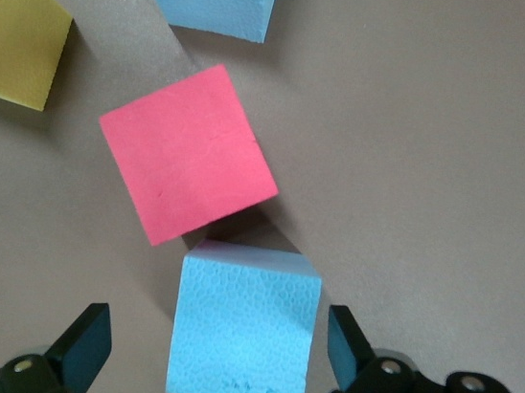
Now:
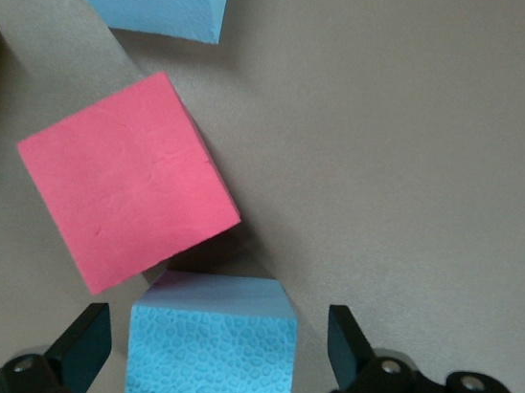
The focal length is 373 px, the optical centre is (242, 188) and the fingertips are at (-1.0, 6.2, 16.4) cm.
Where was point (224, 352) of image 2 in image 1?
[258, 300]
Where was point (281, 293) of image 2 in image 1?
[306, 262]
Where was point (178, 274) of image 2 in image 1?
[216, 243]
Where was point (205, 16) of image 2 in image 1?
[256, 19]
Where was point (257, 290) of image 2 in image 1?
[285, 258]
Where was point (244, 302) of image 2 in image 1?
[276, 263]
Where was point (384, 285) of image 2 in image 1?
[398, 266]
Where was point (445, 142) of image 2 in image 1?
[463, 141]
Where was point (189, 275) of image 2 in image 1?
[225, 244]
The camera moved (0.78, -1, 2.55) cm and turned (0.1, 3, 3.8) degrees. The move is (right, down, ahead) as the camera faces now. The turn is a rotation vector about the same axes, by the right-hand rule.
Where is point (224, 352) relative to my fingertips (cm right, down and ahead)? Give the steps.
In image 1: (258, 300)
Lens distortion: small
Without the rotation = (258, 300) rotated by (-0.1, -3, -3.8) degrees = (246, 300)
Shift in y = 300 − 352 = -52 px
Pixels from centre = 300 − 188 = 112 px
Depth = (focal length × move down − pixels from centre × move ahead) / shift = (373 × (-1) − 112 × 2.55) / (-52) = (-373 − 285.6) / (-52) = -658.6 / (-52) = 12.7 cm
Right of the camera = (x − centre x) × depth / focal length = (224 − 242) × 12.7 / 373 = -0.6 cm
Down from the camera = (y − centre y) × depth / focal length = (352 − 188) × 12.7 / 373 = 5.6 cm
Offset = (right, down, depth) − fingertips = (-0.6, 5.6, 12.7) − (-1.0, 6.2, 16.4) = (0.4, -0.6, -3.7) cm
Between the fingers? maybe
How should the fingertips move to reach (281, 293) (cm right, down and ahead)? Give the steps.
In image 1: (306, 262)
Lens distortion: small
Without the rotation = (306, 262) rotated by (-0.1, -3, -3.8) degrees = (291, 258)
Shift in y = 258 − 293 = -35 px
Pixels from centre = 258 − 188 = 70 px
Depth = (focal length × move down − pixels from centre × move ahead) / shift = (373 × (-1) − 70 × 2.55) / (-35) = (-373 − 178.5) / (-35) = -551.5 / (-35) = 15.8 cm
Right of the camera = (x − centre x) × depth / focal length = (281 − 242) × 15.8 / 373 = 1.7 cm
Down from the camera = (y − centre y) × depth / focal length = (293 − 188) × 15.8 / 373 = 4.4 cm
Offset = (right, down, depth) − fingertips = (1.7, 4.4, 15.8) − (-1.0, 6.2, 16.4) = (2.7, -1.8, -0.6) cm
Between the fingers? no
